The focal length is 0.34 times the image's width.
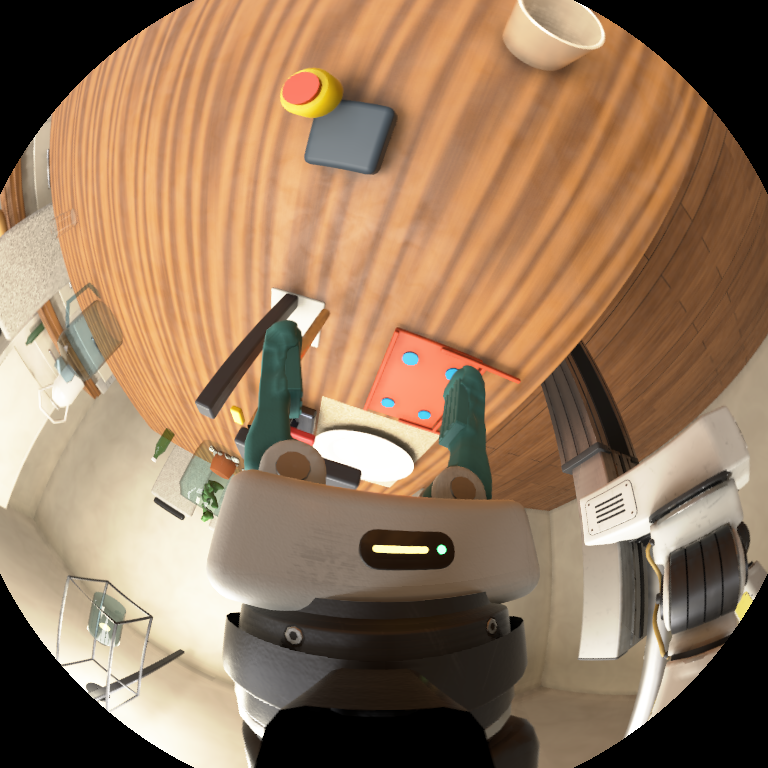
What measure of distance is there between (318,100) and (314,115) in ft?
0.094

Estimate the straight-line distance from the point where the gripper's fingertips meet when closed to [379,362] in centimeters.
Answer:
34.8

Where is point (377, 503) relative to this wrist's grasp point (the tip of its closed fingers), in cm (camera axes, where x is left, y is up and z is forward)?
(-0.1, -3.5, -7.5)

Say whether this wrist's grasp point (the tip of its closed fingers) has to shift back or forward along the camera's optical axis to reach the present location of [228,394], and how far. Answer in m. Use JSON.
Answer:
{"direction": "forward", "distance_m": 0.138}

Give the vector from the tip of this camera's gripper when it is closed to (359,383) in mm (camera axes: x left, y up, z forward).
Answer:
(47, -10, 398)

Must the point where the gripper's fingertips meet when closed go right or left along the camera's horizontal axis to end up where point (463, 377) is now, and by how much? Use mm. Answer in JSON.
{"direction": "right", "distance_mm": 39}

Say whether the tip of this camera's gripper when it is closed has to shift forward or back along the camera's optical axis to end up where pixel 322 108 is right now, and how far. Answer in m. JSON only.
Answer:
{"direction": "forward", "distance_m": 0.024}

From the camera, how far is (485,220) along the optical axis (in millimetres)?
261

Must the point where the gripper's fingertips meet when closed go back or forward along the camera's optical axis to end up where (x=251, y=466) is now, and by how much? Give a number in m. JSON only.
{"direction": "back", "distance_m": 0.062}

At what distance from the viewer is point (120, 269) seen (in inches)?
14.83

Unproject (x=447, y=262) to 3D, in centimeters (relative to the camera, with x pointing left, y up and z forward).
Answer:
(-8.6, 16.4, 31.5)

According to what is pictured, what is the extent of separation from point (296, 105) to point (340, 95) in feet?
0.157

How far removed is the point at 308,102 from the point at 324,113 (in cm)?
3.1

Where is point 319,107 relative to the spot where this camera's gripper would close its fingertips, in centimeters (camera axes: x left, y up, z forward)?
(6.1, 26.0, 2.0)

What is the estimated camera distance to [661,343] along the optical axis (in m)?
0.940

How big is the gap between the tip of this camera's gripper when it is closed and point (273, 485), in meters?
0.087

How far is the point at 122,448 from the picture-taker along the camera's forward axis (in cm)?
184.4

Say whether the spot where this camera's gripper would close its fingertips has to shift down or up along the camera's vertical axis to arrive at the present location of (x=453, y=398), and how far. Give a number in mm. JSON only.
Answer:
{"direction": "down", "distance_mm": 18}

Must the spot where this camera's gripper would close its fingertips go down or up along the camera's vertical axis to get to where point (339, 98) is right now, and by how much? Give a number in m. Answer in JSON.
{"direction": "up", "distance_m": 0.284}

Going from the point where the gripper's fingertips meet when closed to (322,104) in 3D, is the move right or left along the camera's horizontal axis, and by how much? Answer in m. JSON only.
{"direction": "left", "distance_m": 0.057}
